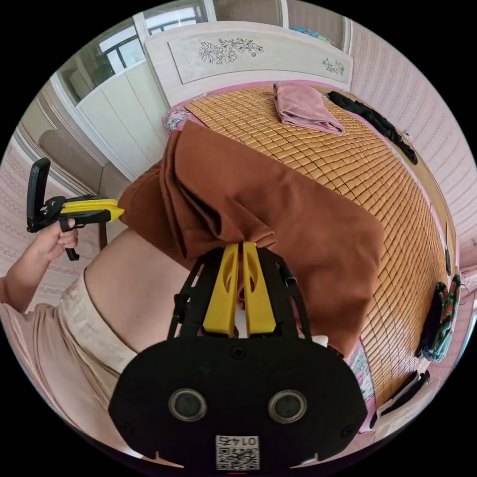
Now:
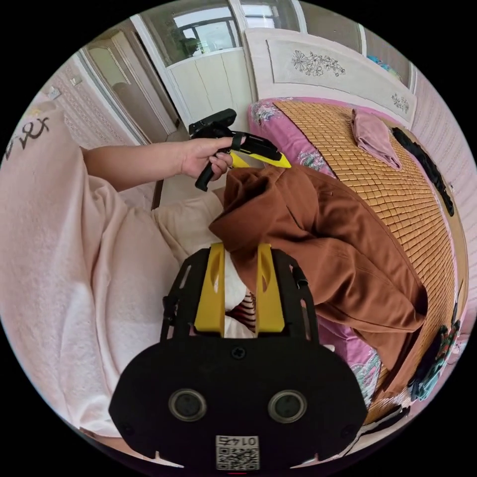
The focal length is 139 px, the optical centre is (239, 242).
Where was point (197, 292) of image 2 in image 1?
on the gripper
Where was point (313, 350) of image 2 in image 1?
on the gripper
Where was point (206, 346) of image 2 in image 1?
on the gripper
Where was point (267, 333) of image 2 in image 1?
on the gripper
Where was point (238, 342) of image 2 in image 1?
on the gripper
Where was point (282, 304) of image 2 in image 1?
on the gripper
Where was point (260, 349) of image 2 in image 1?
on the gripper
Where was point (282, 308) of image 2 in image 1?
on the gripper
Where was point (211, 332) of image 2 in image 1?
on the gripper
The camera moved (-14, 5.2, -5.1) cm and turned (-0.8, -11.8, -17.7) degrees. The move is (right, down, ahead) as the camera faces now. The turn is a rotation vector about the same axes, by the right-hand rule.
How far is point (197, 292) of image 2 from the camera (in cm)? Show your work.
Same point in image 1: it moves with the camera, so can't triangulate
Depth: about 7.4 cm
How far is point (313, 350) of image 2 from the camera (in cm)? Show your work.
Same point in image 1: it moves with the camera, so can't triangulate
Depth: about 4.2 cm
